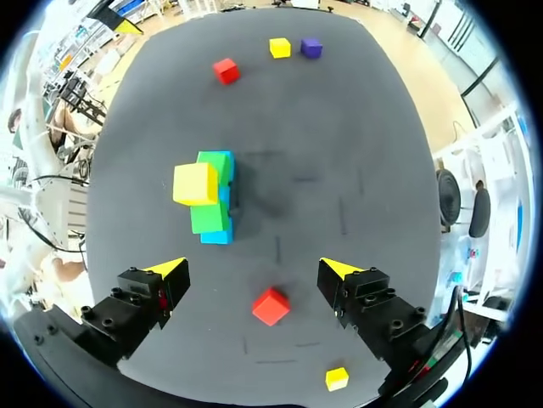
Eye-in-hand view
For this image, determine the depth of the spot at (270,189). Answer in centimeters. 21.9 cm
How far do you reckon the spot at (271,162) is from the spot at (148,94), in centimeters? 29.2 cm
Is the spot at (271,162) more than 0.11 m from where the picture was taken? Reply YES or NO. YES
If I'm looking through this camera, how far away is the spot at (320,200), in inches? 8.4 in
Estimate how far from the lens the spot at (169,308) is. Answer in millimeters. 69 mm
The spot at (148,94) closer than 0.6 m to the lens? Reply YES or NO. YES
